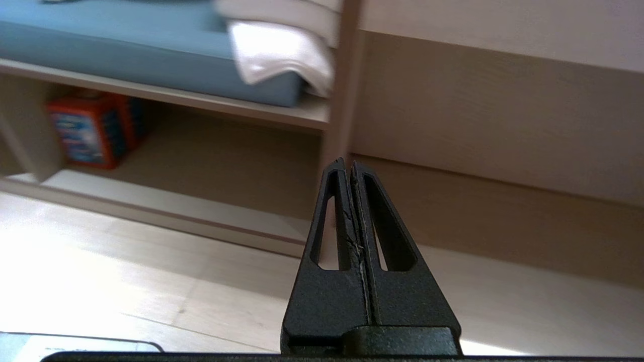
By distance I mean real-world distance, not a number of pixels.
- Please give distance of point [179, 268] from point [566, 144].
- My estimate is 121.9 centimeters.
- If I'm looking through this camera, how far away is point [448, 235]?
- 95.5 centimeters, roughly.
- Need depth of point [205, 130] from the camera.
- Roughly 111.6 centimeters.
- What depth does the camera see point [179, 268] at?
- It's about 80.5 centimeters away.
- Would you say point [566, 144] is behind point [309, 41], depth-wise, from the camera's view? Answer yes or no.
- yes
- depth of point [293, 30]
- 61.8 centimeters.
